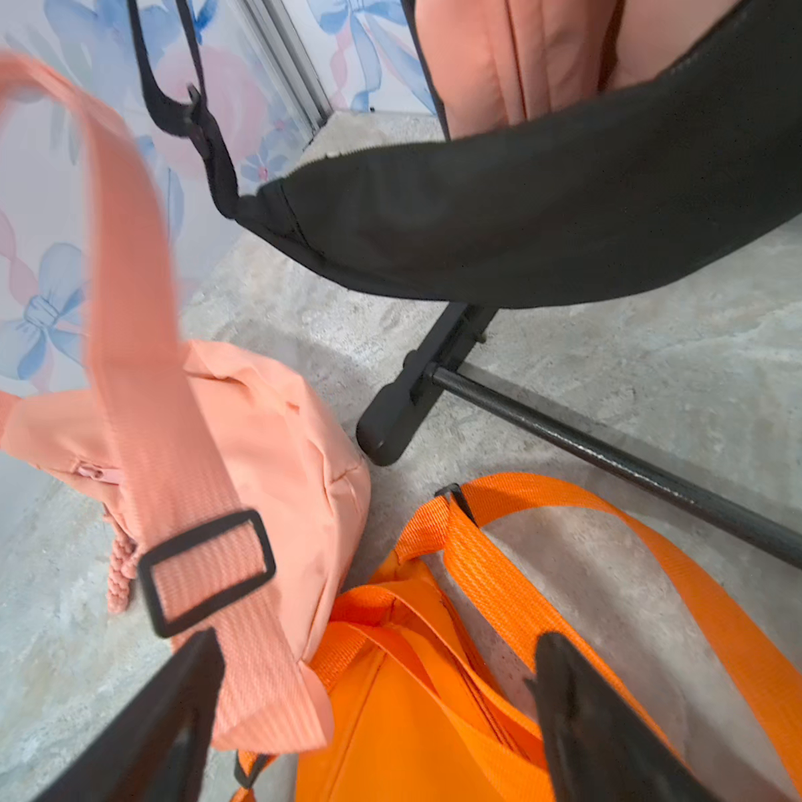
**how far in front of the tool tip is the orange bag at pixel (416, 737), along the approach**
About 6.1 cm

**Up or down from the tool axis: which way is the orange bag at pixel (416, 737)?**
Down

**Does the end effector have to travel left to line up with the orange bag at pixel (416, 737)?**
No

